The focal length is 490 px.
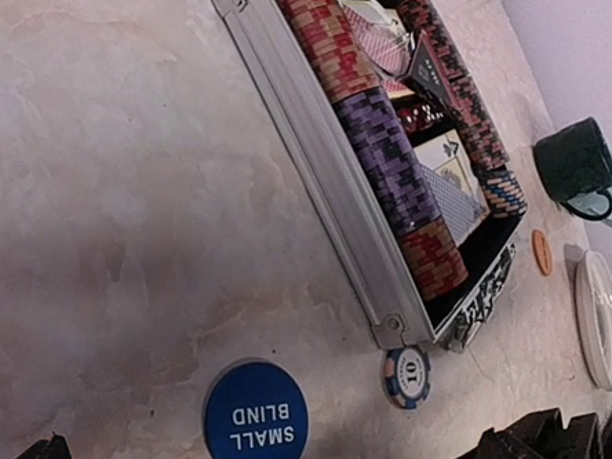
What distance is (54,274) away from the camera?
14.1 centimetres

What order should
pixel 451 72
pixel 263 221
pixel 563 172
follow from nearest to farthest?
pixel 263 221 < pixel 451 72 < pixel 563 172

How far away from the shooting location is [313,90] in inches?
8.42

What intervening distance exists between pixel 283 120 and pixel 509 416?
274 millimetres

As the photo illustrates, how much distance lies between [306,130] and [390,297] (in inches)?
3.44

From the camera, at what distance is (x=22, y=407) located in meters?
0.121

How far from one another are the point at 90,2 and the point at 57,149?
0.073 metres

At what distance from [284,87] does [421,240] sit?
0.096 meters

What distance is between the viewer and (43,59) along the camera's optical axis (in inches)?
6.16

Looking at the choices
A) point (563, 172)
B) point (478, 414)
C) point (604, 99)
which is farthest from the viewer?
point (604, 99)

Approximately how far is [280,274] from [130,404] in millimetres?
87

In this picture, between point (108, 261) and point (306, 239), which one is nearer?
point (108, 261)

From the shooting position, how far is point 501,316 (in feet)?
1.176

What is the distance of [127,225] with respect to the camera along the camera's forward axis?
16.5cm

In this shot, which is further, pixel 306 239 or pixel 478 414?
pixel 478 414

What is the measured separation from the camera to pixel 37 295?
0.444ft

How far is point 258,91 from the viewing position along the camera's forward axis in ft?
0.767

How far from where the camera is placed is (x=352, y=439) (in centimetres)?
21.2

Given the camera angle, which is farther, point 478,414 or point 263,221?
point 478,414

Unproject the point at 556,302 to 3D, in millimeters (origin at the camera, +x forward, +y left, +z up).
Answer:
(472, -269, -77)

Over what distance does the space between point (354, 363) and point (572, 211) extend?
0.465 meters

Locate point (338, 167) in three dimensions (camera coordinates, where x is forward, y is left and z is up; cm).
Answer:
(22.0, -1.5, 2.8)

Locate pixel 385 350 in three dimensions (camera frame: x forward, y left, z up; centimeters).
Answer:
(24.5, -4.1, -6.2)
